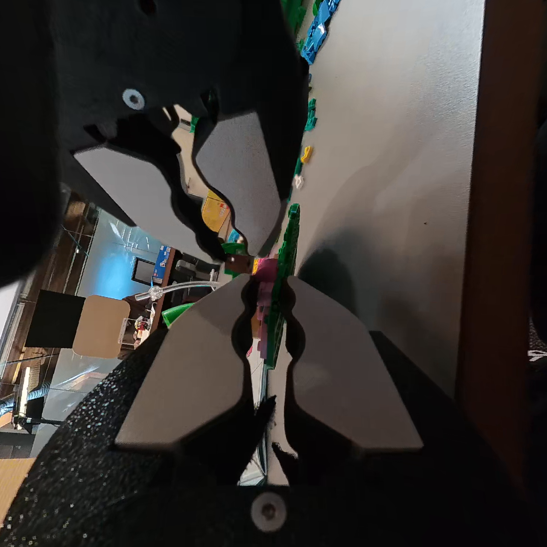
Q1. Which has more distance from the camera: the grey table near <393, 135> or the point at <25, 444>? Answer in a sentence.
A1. Of the point at <25, 444> and the grey table near <393, 135>, the camera is farther from the point at <25, 444>.

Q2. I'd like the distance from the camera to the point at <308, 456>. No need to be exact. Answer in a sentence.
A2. In this image, the depth of the point at <308, 456> is roughly 7 centimetres.

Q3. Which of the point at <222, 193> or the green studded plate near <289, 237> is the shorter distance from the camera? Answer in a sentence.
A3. Of the green studded plate near <289, 237> and the point at <222, 193>, the one nearer the lens is the point at <222, 193>.

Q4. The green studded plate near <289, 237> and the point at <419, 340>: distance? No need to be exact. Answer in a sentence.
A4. The distance separating the green studded plate near <289, 237> and the point at <419, 340> is roughly 9 centimetres.

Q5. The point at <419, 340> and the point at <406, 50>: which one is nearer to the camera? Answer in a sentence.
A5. In this photo, of the point at <419, 340> and the point at <406, 50>, the one closer to the camera is the point at <419, 340>.

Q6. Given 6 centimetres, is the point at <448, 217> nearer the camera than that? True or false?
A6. False.

